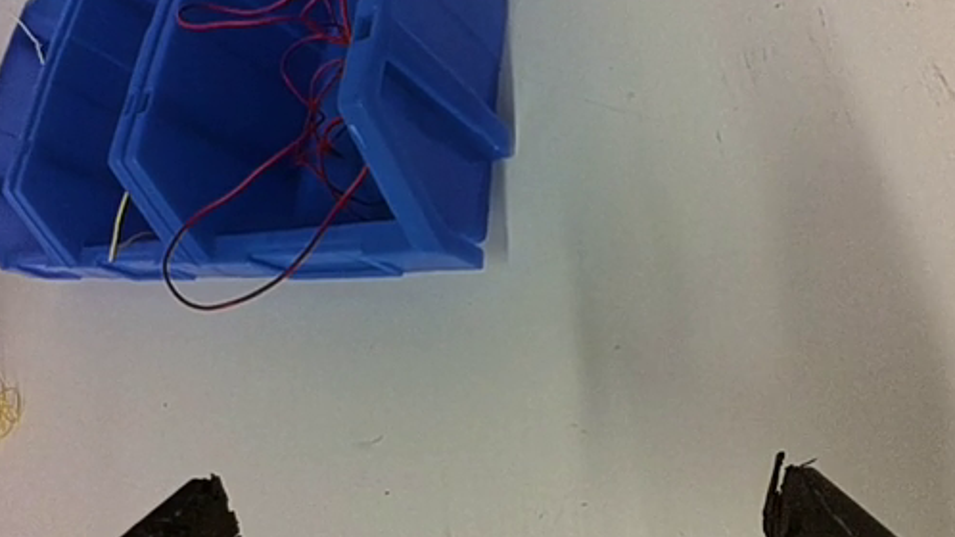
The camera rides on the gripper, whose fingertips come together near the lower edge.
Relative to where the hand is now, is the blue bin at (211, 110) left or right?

left

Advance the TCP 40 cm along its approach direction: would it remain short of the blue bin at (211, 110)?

no

